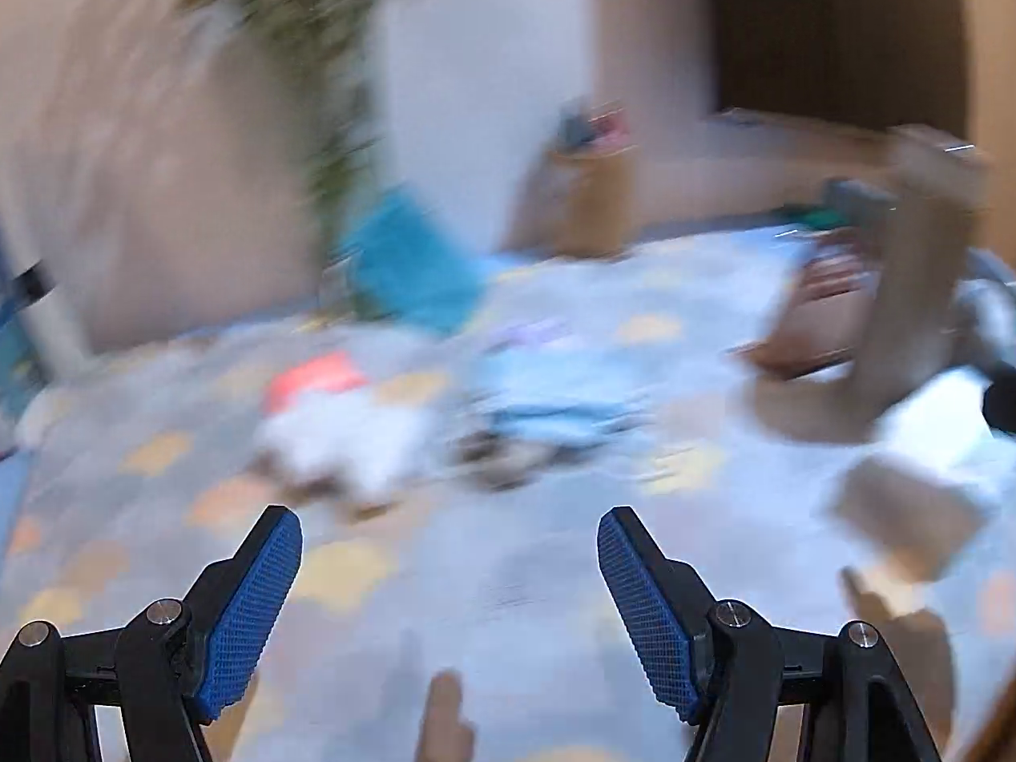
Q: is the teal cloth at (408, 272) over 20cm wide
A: No
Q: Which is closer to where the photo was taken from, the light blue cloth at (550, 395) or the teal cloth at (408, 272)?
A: The light blue cloth
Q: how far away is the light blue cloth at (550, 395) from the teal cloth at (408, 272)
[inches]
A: About 7.5in
